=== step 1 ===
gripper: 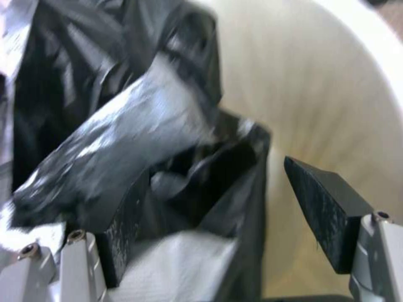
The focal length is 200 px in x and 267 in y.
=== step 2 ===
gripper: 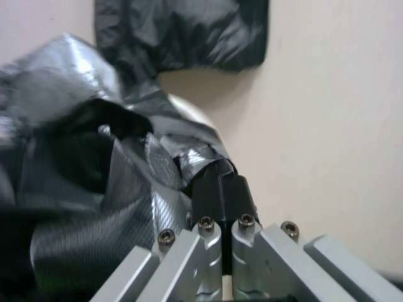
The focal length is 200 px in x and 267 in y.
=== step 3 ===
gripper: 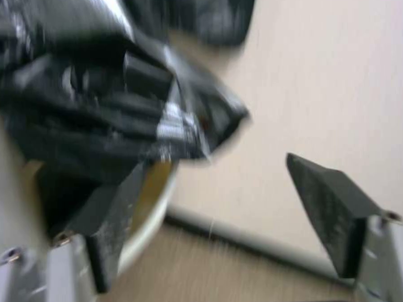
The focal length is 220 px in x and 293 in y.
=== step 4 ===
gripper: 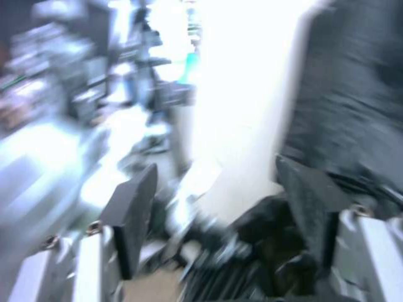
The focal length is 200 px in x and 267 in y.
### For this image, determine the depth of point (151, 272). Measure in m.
0.791 meters

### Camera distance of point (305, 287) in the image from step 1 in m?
0.312 meters

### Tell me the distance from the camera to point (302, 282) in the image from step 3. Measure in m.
0.591 meters

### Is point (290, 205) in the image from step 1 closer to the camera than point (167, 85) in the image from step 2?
yes

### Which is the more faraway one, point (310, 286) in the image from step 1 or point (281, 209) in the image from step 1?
point (281, 209) in the image from step 1

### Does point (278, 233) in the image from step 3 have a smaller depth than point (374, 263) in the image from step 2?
no

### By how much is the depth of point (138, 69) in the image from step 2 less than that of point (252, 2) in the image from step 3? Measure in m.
0.066 meters

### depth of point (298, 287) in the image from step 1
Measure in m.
0.318 meters

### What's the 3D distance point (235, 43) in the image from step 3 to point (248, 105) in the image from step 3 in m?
0.126 meters

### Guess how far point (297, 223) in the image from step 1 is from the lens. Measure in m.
0.344 meters

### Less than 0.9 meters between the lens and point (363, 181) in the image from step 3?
yes

